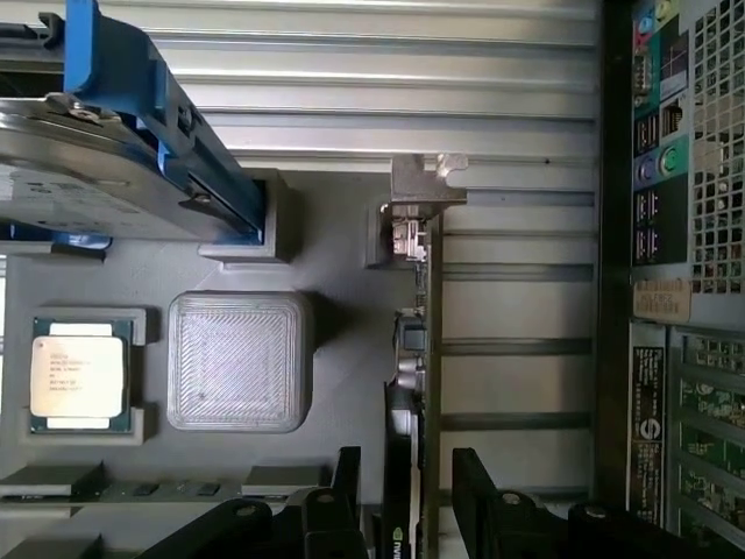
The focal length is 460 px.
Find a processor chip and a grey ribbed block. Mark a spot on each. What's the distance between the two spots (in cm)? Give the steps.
Processor chip: at (76, 375), depth ≈ 21.2 cm
Grey ribbed block: at (240, 360), depth ≈ 9.1 cm
Difference across the image ≈ 11.5 cm
Depth difference = 21.2 - 9.1 = 12.1 cm
Distance = √(difference across the image² + depth difference²) = √(11.5² + 12.1²) = 16.7 cm
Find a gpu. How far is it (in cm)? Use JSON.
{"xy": [427, 351], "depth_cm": 15.6}
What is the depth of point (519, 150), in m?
0.245
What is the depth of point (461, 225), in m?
0.244
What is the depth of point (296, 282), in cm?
23.3
